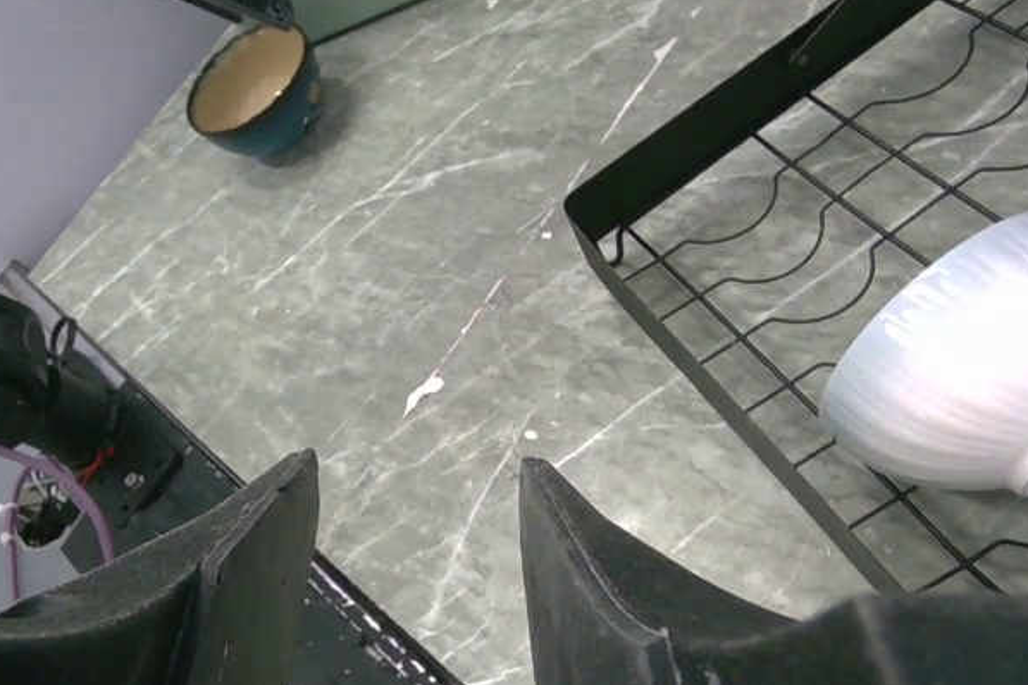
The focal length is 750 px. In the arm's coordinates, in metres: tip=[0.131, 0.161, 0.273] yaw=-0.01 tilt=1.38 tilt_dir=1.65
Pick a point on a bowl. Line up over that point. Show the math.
Bowl: pixel (990, 388)
Spot straight below the gripper: (679, 646)
Gap right in the image ≈ 0.133 m
Gap up in the image ≈ 0.061 m
Image right, in the arm's axes = (cos(yaw), sin(yaw)) = (cos(-0.01), sin(-0.01)) = (1.000, -0.010)
Image up, in the arm's axes = (-sin(yaw), cos(yaw)) = (0.010, 1.000)
Move = gap right × image right + gap up × image up = 0.133 × (1.000, -0.010) + 0.061 × (0.010, 1.000) = (0.134, 0.060) m
Target = tip + move = (0.131, 0.161) + (0.134, 0.060) = (0.265, 0.221) m
Distance to move = √(0.134² + 0.060²) = 0.147 m
Already lined up (within 0.02 m)? 0.147 ≥ 0.02, so no
